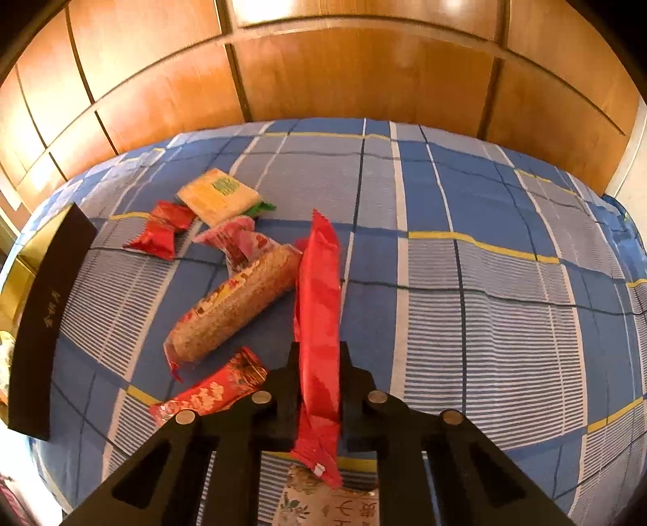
the red packet located at (318, 291) depth (from camera) (millimetres): 92
